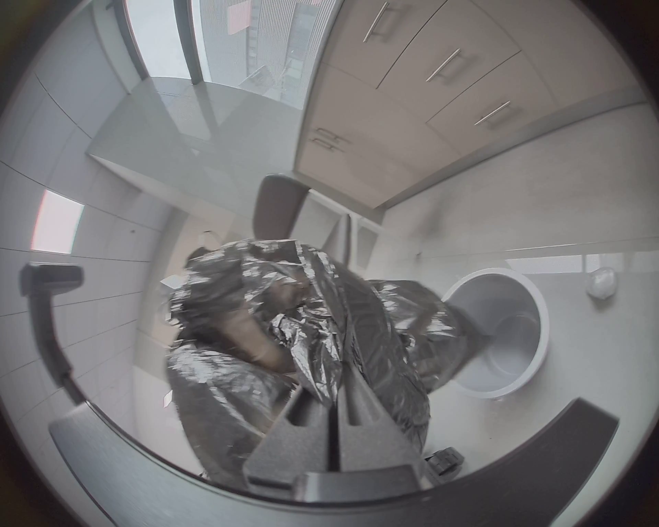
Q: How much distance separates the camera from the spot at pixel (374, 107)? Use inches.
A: Roughly 21.1 in.
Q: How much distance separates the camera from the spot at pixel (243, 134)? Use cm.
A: Roughly 104.3 cm from the viewpoint.
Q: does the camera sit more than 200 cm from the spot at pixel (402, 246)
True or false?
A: false
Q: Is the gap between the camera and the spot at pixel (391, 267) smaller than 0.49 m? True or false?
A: false
